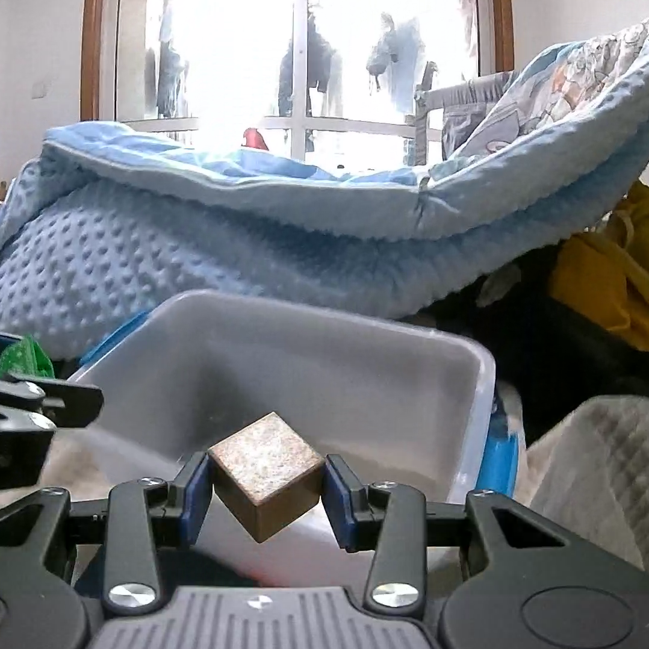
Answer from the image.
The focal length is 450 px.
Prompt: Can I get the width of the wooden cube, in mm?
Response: Approx. 32 mm

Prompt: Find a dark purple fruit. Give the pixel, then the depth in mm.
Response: No dark purple fruit in this image

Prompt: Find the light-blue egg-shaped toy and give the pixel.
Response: Not found

